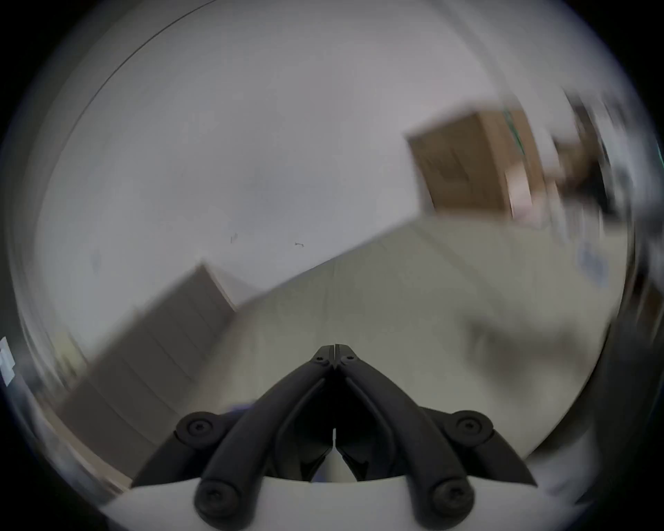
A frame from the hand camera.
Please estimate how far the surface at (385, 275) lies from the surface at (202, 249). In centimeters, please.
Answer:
108.9 centimeters
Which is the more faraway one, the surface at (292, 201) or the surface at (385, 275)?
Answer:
The surface at (292, 201)
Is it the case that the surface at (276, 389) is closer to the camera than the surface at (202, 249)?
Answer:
Yes
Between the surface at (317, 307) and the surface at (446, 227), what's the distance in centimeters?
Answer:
77.7 centimeters
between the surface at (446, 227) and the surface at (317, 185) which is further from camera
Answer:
The surface at (317, 185)
